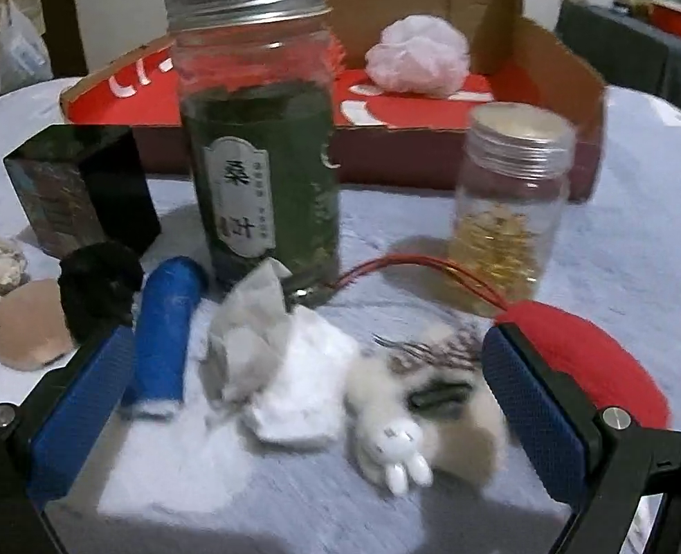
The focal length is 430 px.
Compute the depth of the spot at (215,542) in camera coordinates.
10.5 cm from the camera.

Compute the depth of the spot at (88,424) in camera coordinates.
8.0 cm from the camera.

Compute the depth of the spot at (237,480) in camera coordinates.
12.1 cm from the camera.

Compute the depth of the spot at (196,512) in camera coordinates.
11.2 cm from the camera.

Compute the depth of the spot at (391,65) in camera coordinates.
34.6 cm from the camera.

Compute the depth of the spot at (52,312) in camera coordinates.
15.6 cm from the camera.

